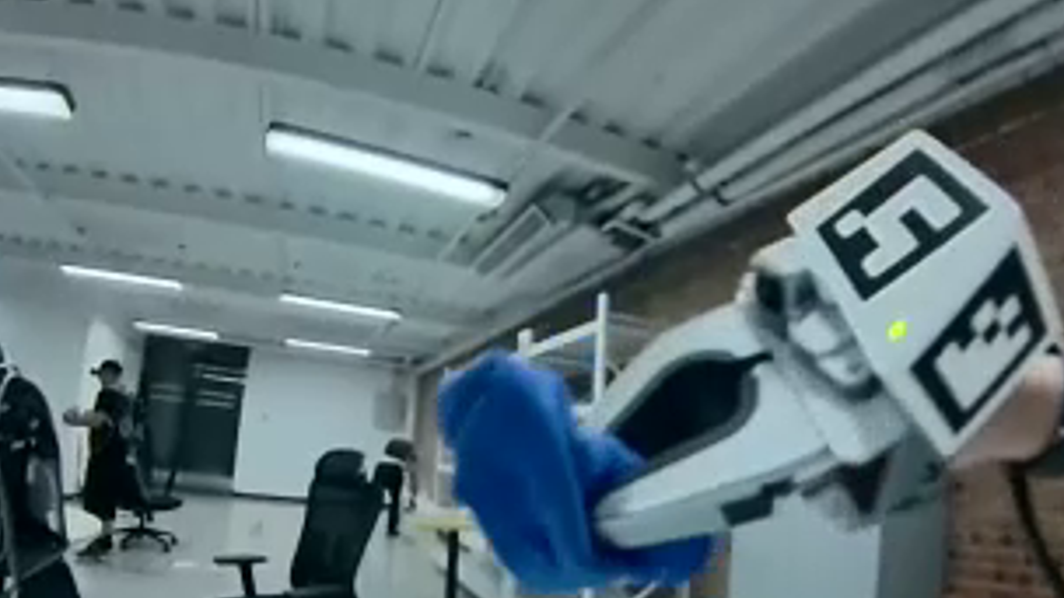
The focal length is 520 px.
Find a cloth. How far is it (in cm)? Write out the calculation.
Position in the image: (519, 470)
Edge pixels: (492, 543), (618, 438)
Apparent size = √((618 - 492)² + (543 - 438)²) = 164 px
True size ≈ 6.2 cm
Depth = focal length · true size / apparent size = 520 · 6.2 / 164 = 19.7 cm
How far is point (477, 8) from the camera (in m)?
1.78
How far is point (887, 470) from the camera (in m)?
0.15
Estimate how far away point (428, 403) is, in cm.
510.1
